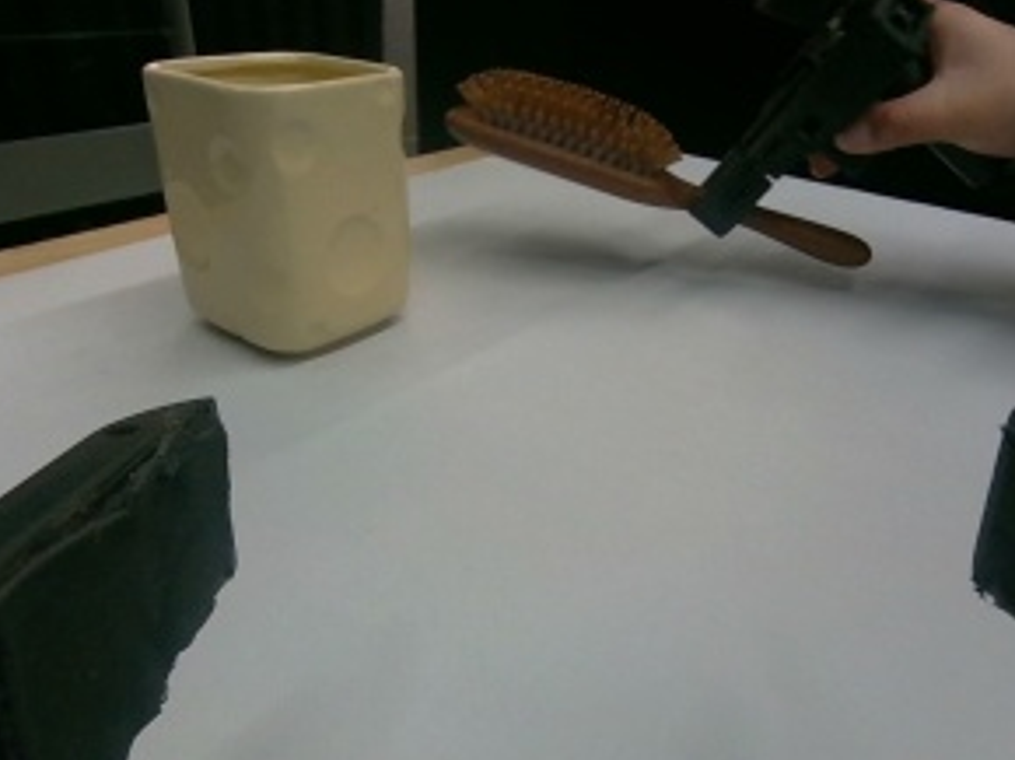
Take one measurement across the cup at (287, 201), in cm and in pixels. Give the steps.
Physical size ≈ 9.6 cm
Edges: (170, 206), (404, 198)
Size in the image = √((404 − 170)² + (206 − 198)²) = 234 px
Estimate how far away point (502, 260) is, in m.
0.44
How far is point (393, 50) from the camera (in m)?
2.49
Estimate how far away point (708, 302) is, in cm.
40.1
